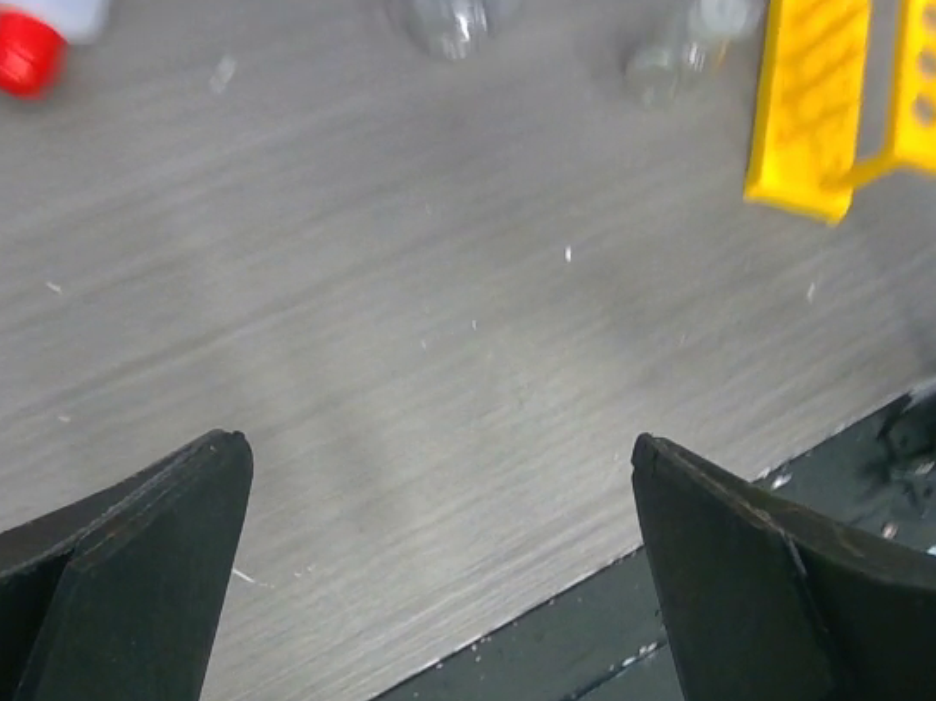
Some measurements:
> The yellow rack near (804, 167) never gets reached by a sideways scan starting at the image centre if the scan goes which way, right or left?
Left.
> If a tool sits on the right side of the red cap near (23, 43) in the camera's view and pushes it sideways, will the red cap near (23, 43) move away from the gripper?
Yes.
> Which half of the frame is the worse place to drop a tool that must not touch the red cap near (23, 43), right or left?
Left.
